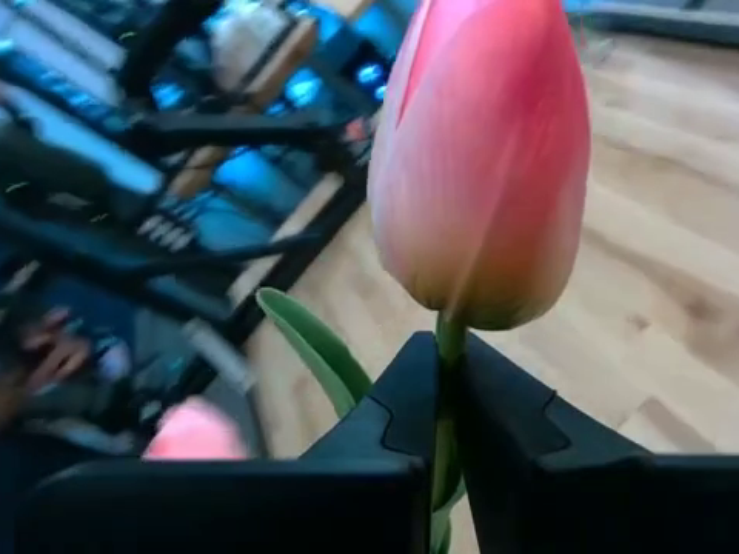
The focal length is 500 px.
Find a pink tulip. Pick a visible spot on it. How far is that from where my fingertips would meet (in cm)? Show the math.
Where the fingertips would meet: pixel (452, 359), depth ≈ 10.9 cm
Pink tulip: pixel (481, 143), depth ≈ 8.0 cm
Forward = object depth − fingertip depth = 8.0 − 10.9 = -2.9 cm
Right of the fingertips ≈ 0.2 cm
Down from the fingertips ≈ -3.9 cm
Straight-line distance = √(forward² + right² + down²) = √((-2.9)² + 0.2² + (-3.9)²) = 4.9 cm
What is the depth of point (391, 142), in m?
0.089
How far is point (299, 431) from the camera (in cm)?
73.7
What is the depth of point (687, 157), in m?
0.517
